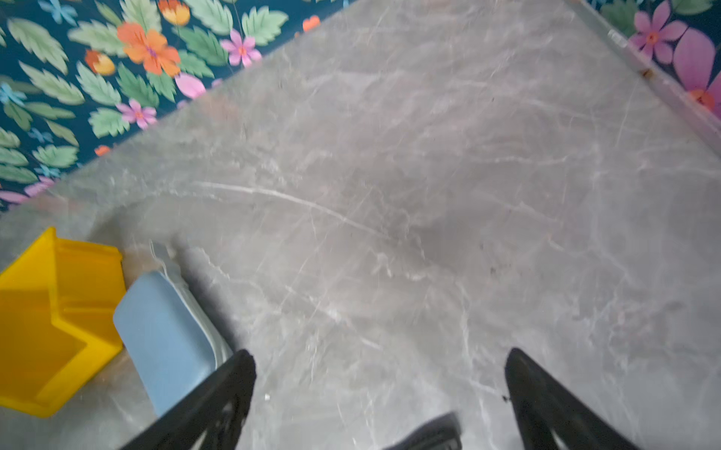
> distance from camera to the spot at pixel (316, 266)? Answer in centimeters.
28.5
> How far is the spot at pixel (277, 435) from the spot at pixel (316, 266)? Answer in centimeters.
15.5
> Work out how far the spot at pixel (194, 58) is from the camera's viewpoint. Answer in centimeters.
42.3
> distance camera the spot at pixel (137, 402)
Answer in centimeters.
30.1
